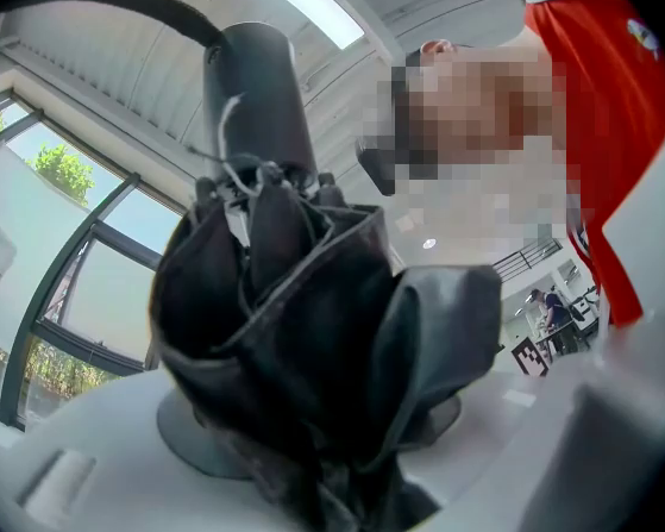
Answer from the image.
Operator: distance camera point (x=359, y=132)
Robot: ~1484 millimeters
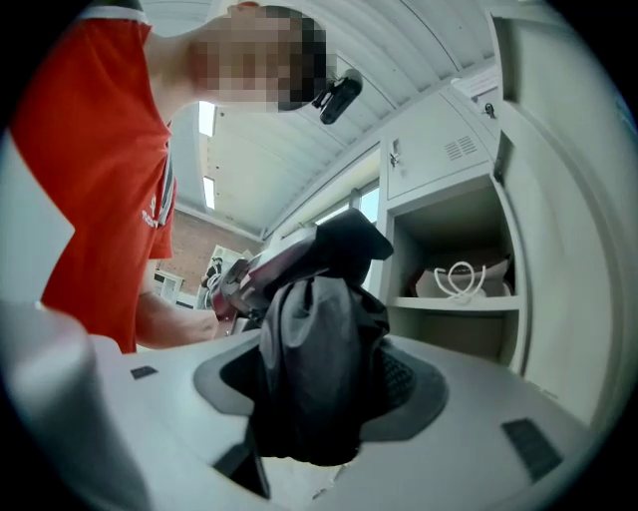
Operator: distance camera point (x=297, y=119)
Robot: ~1348 millimeters
